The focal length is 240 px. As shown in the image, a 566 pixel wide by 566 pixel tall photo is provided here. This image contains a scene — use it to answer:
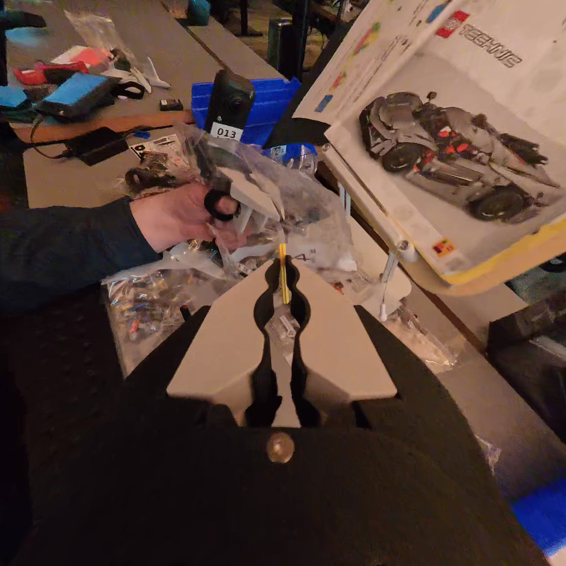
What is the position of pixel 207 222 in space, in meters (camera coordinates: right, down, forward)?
(-0.101, -0.082, 0.320)

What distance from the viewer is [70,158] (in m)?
0.534

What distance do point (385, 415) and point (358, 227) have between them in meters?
0.513

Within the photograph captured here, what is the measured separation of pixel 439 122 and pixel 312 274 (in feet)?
0.916

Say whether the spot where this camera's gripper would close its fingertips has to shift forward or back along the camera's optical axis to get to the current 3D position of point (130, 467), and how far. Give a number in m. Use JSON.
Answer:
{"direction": "back", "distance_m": 0.106}

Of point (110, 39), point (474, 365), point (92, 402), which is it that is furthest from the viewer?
point (110, 39)

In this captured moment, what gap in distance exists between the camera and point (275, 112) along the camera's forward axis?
69.5 cm

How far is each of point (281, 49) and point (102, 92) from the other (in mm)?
3165

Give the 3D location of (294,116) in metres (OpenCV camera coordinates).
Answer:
(0.022, -0.326, 0.464)

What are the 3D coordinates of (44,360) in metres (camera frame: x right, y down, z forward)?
(-0.305, 0.099, 0.303)

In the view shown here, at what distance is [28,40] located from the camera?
2.476ft

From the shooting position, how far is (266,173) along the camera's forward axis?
283mm

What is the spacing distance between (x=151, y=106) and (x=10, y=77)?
14.60 inches

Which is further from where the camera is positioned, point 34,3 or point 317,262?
point 34,3

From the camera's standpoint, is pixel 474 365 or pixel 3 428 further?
pixel 474 365

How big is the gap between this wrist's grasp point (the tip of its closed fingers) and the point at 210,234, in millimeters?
213

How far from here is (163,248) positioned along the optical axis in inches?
14.18

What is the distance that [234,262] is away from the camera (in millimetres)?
387

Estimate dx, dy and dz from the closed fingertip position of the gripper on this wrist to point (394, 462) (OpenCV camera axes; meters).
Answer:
(0.022, 0.051, -0.105)

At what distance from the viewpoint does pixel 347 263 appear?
1.417 feet

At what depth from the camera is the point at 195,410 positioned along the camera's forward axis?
0.196 ft

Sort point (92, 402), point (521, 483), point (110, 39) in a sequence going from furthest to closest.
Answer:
point (110, 39), point (521, 483), point (92, 402)

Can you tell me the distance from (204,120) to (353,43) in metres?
0.371

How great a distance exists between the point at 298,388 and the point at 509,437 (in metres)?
0.312

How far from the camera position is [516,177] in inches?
8.76

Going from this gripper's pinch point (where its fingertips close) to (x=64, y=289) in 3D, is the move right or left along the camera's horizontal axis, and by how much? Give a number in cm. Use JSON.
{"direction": "left", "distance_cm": 30.4}
